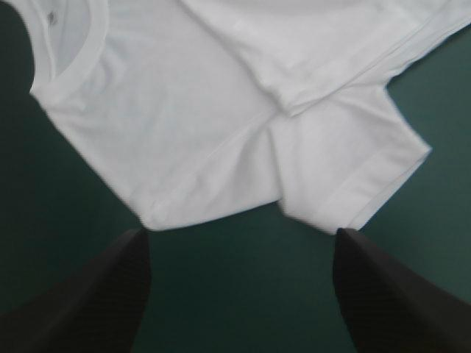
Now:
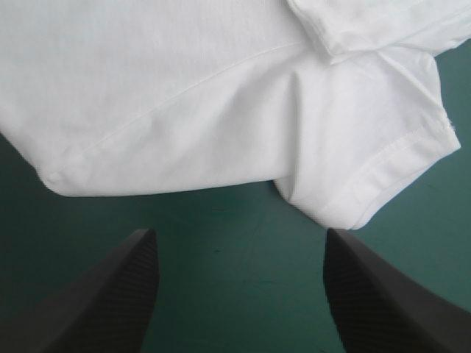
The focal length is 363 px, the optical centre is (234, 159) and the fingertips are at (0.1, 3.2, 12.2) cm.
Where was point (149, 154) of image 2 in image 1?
[197, 198]
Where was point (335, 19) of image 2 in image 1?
[290, 85]
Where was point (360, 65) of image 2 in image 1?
[321, 109]
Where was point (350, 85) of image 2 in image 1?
[315, 125]
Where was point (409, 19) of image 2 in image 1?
[349, 67]
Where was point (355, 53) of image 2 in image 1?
[308, 104]
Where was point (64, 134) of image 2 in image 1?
[151, 194]
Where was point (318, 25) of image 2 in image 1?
[276, 94]
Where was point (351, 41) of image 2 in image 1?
[301, 97]
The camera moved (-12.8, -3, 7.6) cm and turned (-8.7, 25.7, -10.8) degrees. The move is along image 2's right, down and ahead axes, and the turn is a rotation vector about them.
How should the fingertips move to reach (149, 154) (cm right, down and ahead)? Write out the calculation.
Same point in image 1: (197, 198)
Lens distortion: small
Corrected for the turn = (197, 198) rotated by (8.7, -25.7, 10.8) degrees = (10, 118)
Parallax in x = 10 - 149 = -139 px
Pixels from centre = 10 - 234 = -224 px
Depth = (focal length * move right - pixels from centre * move ahead) / parallax = (363 * (-12.8) - (-224) * 7.6) / (-139) = (-4646.4 - (-1702.4)) / (-139) = -2944 / (-139) = 21.2 cm
Right of the camera = (x - centre x) * depth / focal length = (149 - 234) * 21.2 / 363 = -5.0 cm
Down from the camera = (y - centre y) * depth / focal length = (154 - 159) * 21.2 / 363 = -0.3 cm
From the fingertips = (right, down, depth) - fingertips = (-5.0, -0.3, 21.2) - (0.1, 3.2, 12.2) = (-5.1, -3.5, 9.0) cm
If I closed now, would that point be between the fingertips? no
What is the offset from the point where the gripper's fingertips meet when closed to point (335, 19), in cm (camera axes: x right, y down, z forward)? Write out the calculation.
Same point in image 1: (290, 85)
Lens distortion: small
Corrected for the turn = (290, 85) rotated by (8.7, -25.7, 10.8) degrees = (143, 19)
Parallax in x = 143 - 335 = -192 px
Pixels from centre = 143 - 234 = -91 px
Depth = (focal length * move right - pixels from centre * move ahead) / parallax = (363 * (-12.8) - (-91) * 7.6) / (-192) = (-4646.4 - (-691.6)) / (-192) = -3954.8 / (-192) = 20.6 cm
Right of the camera = (x - centre x) * depth / focal length = (335 - 234) * 20.6 / 363 = 5.7 cm
Down from the camera = (y - centre y) * depth / focal length = (19 - 159) * 20.6 / 363 = -7.9 cm
From the fingertips = (right, down, depth) - fingertips = (5.7, -7.9, 20.6) - (0.1, 3.2, 12.2) = (5.6, -11.1, 8.4) cm
If I closed now, would that point be between the fingertips? no
